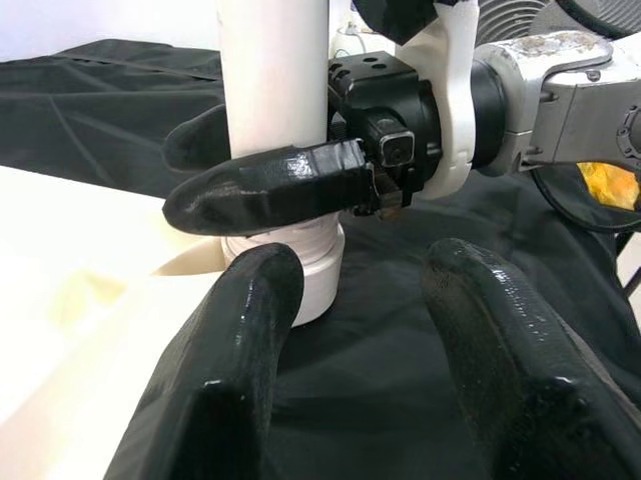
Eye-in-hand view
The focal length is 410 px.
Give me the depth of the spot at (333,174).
13.9 cm
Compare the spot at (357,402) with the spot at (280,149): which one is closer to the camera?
The spot at (280,149)
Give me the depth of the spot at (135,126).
36.5 cm
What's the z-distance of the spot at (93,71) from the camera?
46.5 cm
